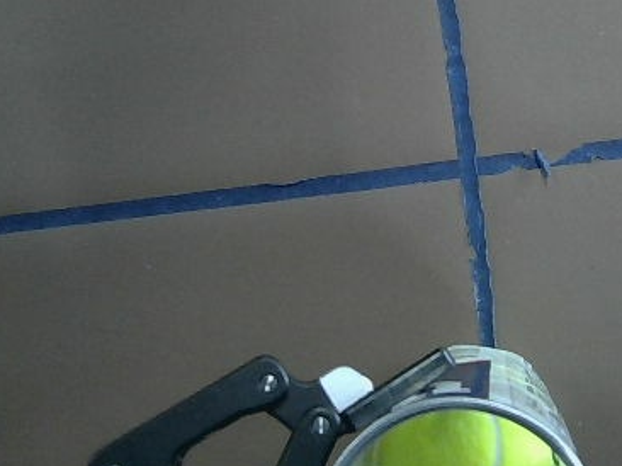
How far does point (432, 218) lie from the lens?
0.405 metres

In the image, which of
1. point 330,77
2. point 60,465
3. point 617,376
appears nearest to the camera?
point 617,376

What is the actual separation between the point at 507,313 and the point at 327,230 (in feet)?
0.340

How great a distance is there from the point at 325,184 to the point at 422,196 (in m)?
0.052

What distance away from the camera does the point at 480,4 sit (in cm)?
39.9

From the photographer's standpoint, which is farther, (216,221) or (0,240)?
(0,240)

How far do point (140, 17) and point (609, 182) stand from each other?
0.267 meters

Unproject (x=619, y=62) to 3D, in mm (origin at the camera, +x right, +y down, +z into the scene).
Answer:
(156, -87, 383)

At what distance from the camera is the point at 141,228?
0.441m

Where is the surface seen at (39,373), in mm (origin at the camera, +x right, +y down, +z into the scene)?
(-149, 77, 454)

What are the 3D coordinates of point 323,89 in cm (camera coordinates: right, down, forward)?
(0.7, -7.7, 41.8)

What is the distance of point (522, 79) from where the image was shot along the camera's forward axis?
0.394m

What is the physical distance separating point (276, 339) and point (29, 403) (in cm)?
14.5

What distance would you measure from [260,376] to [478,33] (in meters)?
0.246

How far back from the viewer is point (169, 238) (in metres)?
0.437

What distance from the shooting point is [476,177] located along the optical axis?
40.0 cm

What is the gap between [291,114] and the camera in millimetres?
422

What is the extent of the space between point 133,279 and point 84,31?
0.141 meters

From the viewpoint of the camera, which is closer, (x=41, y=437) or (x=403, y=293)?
(x=403, y=293)

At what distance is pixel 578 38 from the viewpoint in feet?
1.273

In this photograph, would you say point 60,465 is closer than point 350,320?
No

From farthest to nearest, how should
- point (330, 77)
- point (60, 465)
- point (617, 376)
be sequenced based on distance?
point (60, 465) → point (330, 77) → point (617, 376)

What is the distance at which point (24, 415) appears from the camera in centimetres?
45.6
